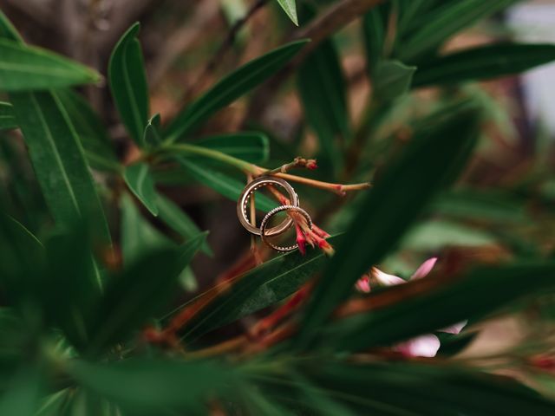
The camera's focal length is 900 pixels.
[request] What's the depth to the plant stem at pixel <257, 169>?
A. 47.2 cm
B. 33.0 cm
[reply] B. 33.0 cm
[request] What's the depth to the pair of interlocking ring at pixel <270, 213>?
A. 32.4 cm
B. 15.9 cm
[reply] A. 32.4 cm
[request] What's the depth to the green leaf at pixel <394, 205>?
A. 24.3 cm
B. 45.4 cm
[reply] A. 24.3 cm
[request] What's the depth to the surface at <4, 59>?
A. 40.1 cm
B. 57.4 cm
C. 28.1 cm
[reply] C. 28.1 cm
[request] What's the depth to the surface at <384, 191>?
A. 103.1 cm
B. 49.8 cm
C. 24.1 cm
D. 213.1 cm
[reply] C. 24.1 cm
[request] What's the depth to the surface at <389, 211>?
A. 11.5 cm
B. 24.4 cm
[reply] B. 24.4 cm
